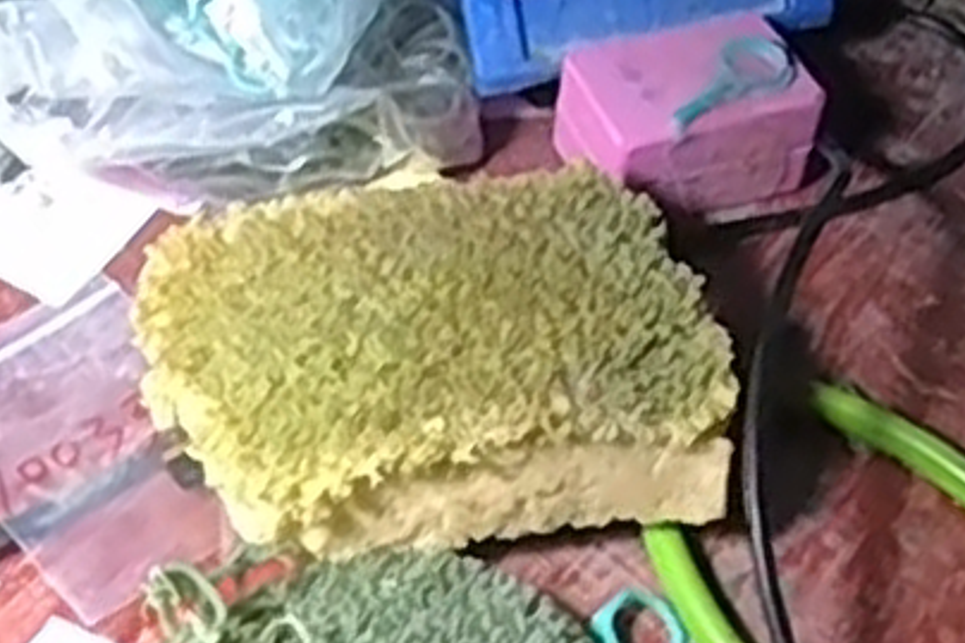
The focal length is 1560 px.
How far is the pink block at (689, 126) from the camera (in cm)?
47.3
